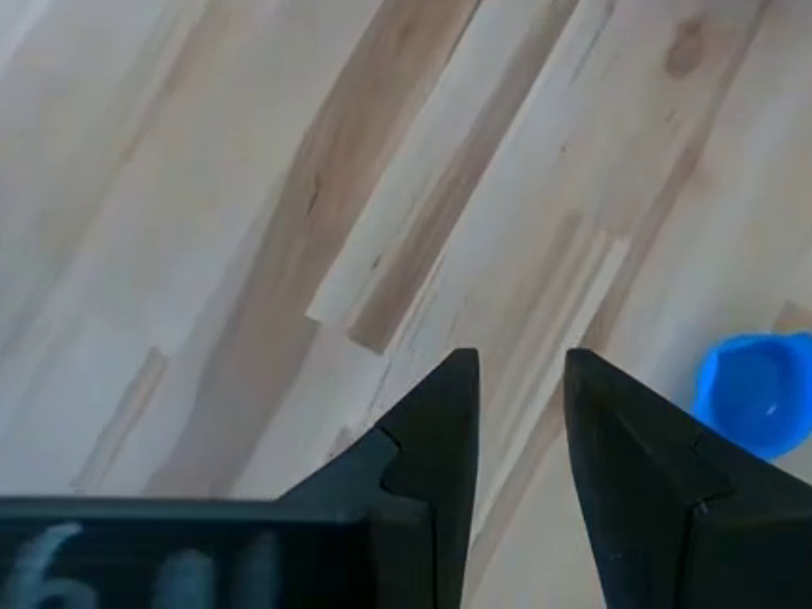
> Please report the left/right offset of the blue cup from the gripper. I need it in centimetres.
13.8 cm right
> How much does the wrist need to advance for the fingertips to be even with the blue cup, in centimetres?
18.1 cm
